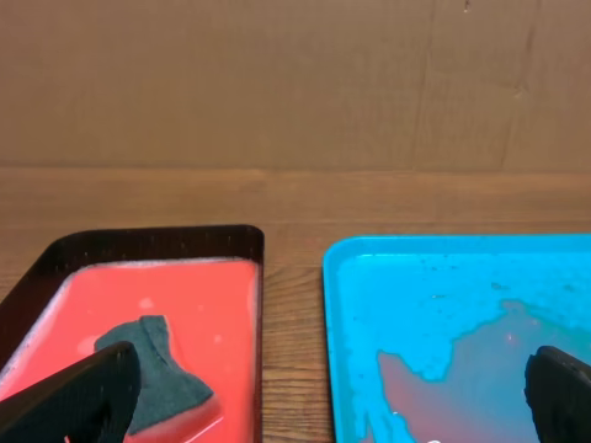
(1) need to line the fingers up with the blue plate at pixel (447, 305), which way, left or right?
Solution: Right.
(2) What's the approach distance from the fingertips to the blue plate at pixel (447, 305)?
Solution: 216mm.
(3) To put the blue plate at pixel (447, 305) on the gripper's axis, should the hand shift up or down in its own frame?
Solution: Down.
